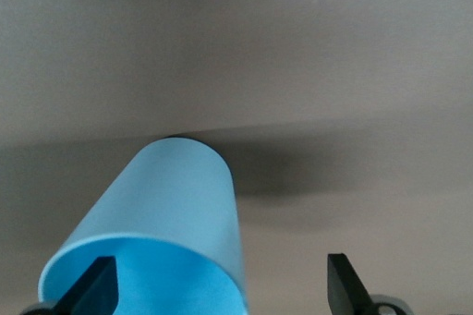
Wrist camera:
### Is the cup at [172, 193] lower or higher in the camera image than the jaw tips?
higher

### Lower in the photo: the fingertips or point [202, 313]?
point [202, 313]

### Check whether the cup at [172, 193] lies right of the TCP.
no

